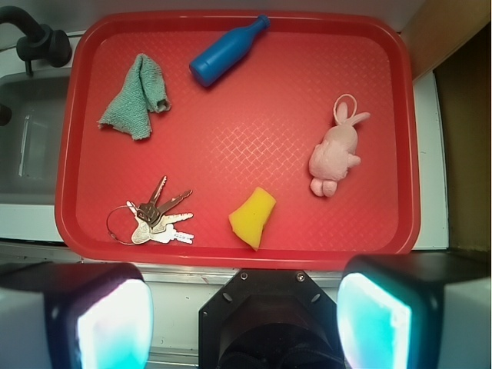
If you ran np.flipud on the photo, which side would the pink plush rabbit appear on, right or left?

Right

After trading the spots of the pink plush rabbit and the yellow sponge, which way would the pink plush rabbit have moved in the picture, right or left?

Left

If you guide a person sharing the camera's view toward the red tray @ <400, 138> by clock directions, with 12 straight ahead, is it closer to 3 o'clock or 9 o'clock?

3 o'clock

